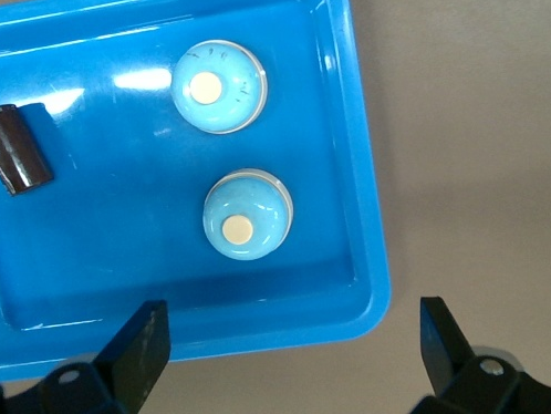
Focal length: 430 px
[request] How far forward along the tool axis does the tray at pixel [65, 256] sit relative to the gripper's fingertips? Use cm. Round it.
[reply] 17 cm
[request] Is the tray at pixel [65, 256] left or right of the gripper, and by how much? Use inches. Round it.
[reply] left by 7 in
